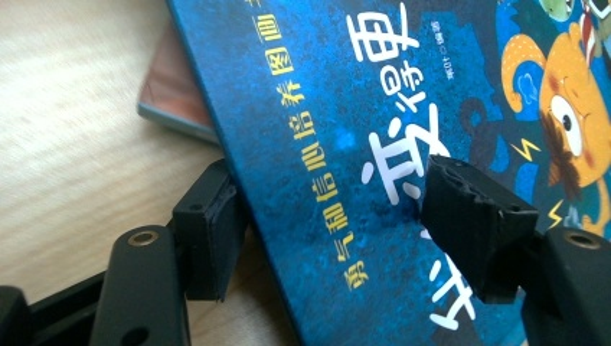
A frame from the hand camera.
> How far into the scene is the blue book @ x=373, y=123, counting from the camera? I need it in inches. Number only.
3.6
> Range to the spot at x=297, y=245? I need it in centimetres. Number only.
7.9
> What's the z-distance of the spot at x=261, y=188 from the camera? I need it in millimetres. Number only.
75
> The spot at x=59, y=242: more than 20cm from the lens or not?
no
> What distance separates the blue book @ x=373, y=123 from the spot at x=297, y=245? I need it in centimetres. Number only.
4.1
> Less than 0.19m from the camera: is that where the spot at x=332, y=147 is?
yes
